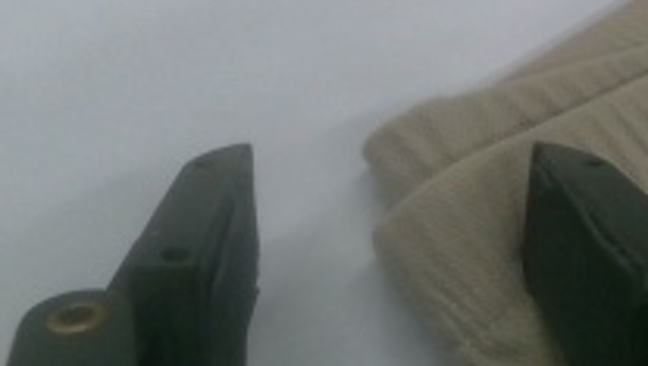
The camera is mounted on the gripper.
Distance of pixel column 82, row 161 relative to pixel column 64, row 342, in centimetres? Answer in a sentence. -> Pixel column 64, row 342 and pixel column 82, row 161 are 7.4 cm apart.
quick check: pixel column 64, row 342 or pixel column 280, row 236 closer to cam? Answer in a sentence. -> The nearer to the camera, of pixel column 64, row 342 and pixel column 280, row 236, is pixel column 64, row 342.
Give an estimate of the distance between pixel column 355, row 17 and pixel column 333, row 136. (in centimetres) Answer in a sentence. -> The distance of pixel column 355, row 17 from pixel column 333, row 136 is about 3.2 cm.
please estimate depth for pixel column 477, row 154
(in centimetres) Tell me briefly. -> Pixel column 477, row 154 sits 10.6 cm from the camera.
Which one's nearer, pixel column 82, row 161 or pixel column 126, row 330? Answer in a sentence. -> The nearer to the camera, of pixel column 82, row 161 and pixel column 126, row 330, is pixel column 126, row 330.
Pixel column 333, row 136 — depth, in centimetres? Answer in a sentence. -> Pixel column 333, row 136 has a depth from the camera of 13.5 cm.
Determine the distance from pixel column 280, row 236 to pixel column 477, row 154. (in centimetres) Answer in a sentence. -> Pixel column 280, row 236 and pixel column 477, row 154 sit about 3.9 cm from each other.
